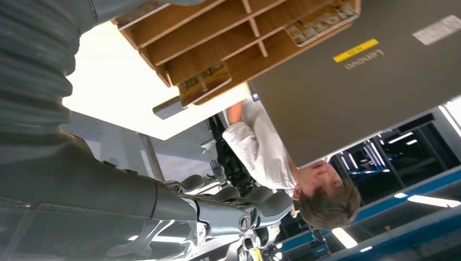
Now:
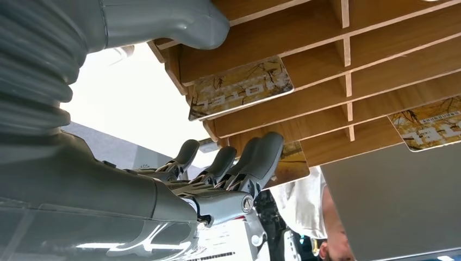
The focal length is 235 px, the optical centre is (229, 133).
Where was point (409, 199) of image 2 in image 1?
[330, 111]
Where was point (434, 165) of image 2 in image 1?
[345, 82]
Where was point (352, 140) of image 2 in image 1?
[265, 55]
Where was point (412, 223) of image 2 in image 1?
[333, 129]
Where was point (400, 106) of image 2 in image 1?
[291, 18]
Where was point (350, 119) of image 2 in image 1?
[257, 35]
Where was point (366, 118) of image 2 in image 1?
[269, 31]
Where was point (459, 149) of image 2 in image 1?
[362, 66]
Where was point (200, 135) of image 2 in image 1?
[154, 99]
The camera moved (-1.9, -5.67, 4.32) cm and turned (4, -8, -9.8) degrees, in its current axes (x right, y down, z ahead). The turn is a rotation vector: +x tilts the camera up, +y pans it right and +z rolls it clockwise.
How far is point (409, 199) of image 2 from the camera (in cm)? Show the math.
In image 1: (330, 111)
Lens distortion: small
Corrected for the turn = (330, 111) rotated by (-4, 8, 9.8) degrees = (372, 148)
Shift in y = 148 - 199 = -51 px
Pixels from centre = 148 - 133 = 15 px
Depth = (focal length * move down - pixels from centre * move ahead) / shift = (235 * (-5.67) - 15 * 4.32) / (-51) = (-1332.45 - 64.8) / (-51) = -1397.25 / (-51) = 27.4 cm
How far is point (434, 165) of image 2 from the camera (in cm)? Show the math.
In image 1: (345, 82)
Lens distortion: small
Corrected for the turn = (345, 82) rotated by (-4, 8, 9.8) degrees = (394, 120)
Shift in y = 120 - 165 = -45 px
Pixels from centre = 120 - 133 = -13 px
Depth = (focal length * move down - pixels from centre * move ahead) / shift = (235 * (-5.67) - (-13) * 4.32) / (-45) = (-1332.45 - (-56.16)) / (-45) = -1276.29 / (-45) = 28.4 cm
